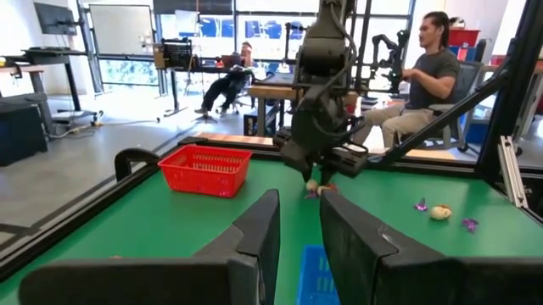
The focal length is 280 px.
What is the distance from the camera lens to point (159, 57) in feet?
11.803

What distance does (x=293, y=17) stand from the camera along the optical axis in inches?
140.05

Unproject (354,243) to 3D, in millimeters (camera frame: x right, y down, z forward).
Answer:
(21, 23, 71)

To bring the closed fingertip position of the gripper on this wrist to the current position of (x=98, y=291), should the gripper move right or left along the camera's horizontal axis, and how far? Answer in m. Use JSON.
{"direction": "left", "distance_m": 0.034}

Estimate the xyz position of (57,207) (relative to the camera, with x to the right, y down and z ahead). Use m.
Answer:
(-1.439, 0.348, 1.803)

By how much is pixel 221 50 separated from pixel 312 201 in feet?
11.796

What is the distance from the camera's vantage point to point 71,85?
3321mm

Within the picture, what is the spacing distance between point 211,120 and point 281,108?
4.410ft

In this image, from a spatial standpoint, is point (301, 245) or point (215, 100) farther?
point (215, 100)

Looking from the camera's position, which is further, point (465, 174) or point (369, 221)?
point (465, 174)

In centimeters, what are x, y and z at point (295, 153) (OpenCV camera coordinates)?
(3.7, -0.2, 46.4)

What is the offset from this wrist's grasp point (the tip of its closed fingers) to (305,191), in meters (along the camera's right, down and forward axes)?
(0.053, 0.054, 0.433)

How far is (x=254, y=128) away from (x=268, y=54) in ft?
5.076

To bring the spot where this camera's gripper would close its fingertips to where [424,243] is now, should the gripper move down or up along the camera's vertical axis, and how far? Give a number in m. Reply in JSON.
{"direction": "down", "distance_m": 0.113}

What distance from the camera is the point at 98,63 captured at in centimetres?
397.7

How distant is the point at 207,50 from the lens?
3.716 m

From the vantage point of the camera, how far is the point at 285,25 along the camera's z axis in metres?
3.529

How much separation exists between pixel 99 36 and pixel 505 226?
487.0 cm

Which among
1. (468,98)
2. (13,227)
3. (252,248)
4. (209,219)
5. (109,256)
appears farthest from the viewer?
(13,227)

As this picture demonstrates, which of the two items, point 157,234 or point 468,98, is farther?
point 468,98

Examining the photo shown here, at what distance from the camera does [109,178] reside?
2.204 metres

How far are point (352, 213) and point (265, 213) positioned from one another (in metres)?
0.026

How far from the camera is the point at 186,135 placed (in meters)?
3.217

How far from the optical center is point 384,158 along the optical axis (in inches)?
25.31

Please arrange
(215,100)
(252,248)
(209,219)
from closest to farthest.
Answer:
(252,248)
(209,219)
(215,100)

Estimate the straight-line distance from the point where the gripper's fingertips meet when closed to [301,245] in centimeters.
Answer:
30.5

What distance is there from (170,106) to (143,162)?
379.7 centimetres
